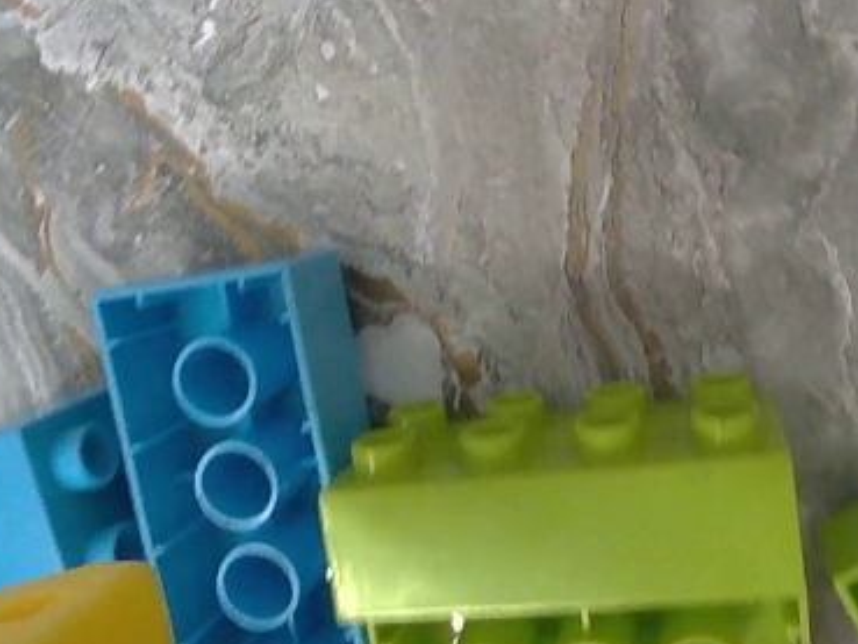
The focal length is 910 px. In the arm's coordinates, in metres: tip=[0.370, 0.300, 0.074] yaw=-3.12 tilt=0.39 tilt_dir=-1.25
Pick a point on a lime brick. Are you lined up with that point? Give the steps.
Lime brick: pixel (561, 566)
Spot straight below the gripper: (597, 507)
Error right in the image ~ -0.005 m
Error up in the image ~ -0.008 m
Image right, in the arm's axes = (cos(yaw), sin(yaw)) = (cos(-3.12), sin(-3.12)) = (-1.000, -0.022)
Image up, in the arm's axes = (-sin(yaw), cos(yaw)) = (0.022, -1.000)
Move = error right * image right + error up * image up = -0.005 * (-1.000, -0.022) + (-0.008) * (0.022, -1.000) = (0.005, 0.008) m
Target = tip + move = (0.370, 0.300) + (0.005, 0.008) = (0.375, 0.308) m
Length of the move = sqrt(0.005**2 + 0.008**2) = 0.009 m
Lined up (within 0.02 m)? 0.009 < 0.02, so yes
